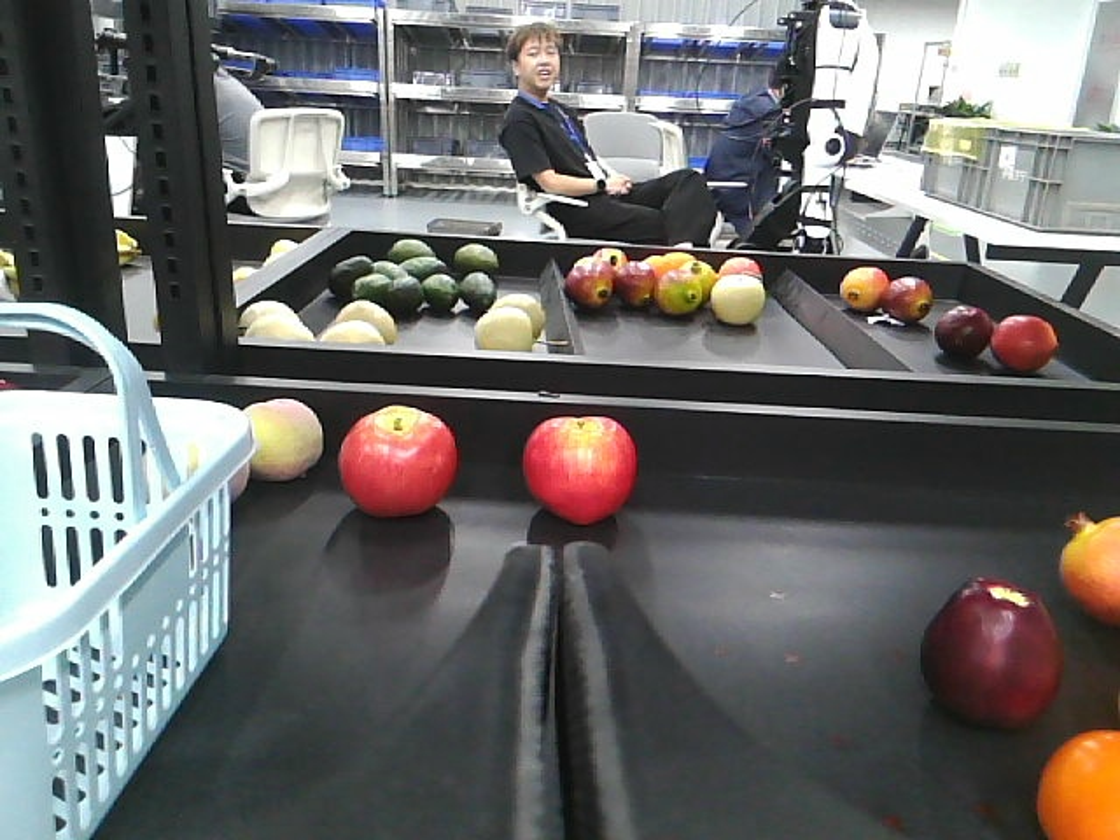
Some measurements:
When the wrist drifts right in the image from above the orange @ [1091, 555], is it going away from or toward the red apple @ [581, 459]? away from
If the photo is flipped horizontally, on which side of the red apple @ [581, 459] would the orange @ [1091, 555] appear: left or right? left
